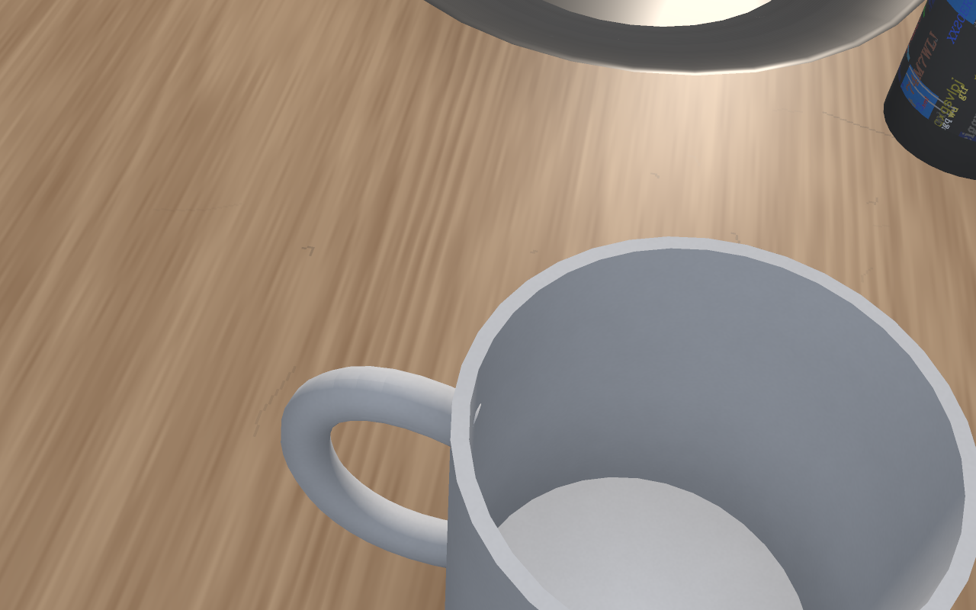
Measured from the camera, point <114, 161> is 33.2 cm away.
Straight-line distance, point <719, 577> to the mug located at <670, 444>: 3.3 cm.
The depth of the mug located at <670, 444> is 25.1 cm.
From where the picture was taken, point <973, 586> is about 25.5 cm away.
